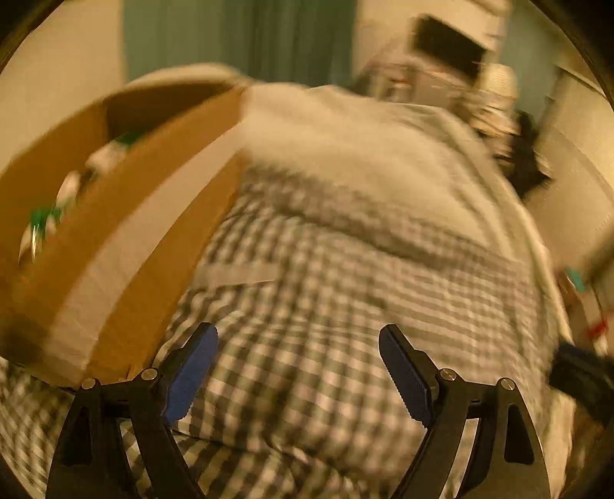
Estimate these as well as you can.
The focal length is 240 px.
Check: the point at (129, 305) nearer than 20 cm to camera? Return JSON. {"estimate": true}
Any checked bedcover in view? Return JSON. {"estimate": true}
